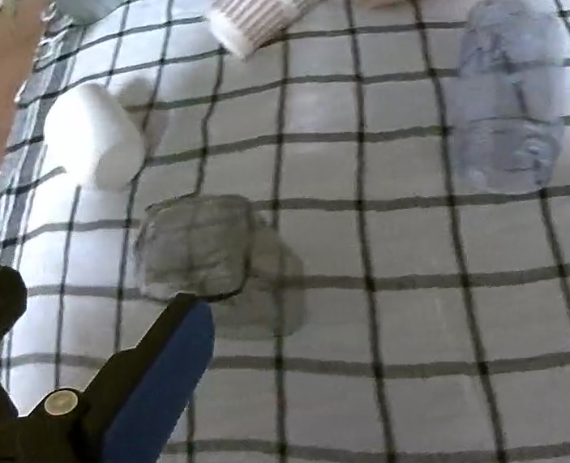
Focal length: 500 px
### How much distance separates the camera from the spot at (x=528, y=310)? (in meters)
Somewhere near 0.258 m.

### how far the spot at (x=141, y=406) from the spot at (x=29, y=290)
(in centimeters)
approx 34.7 cm

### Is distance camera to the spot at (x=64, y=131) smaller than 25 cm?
No.

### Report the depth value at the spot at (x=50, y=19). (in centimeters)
Close to 53.8 cm.

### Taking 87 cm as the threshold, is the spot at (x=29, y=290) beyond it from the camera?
No.

